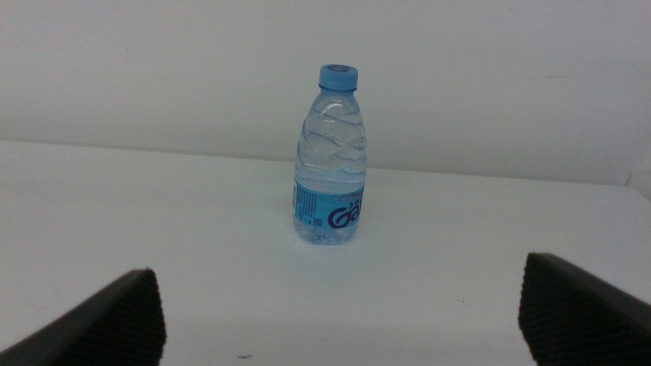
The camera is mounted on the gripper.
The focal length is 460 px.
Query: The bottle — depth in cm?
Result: The camera is 38.4 centimetres from the bottle.
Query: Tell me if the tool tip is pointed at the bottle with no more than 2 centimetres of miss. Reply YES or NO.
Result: NO
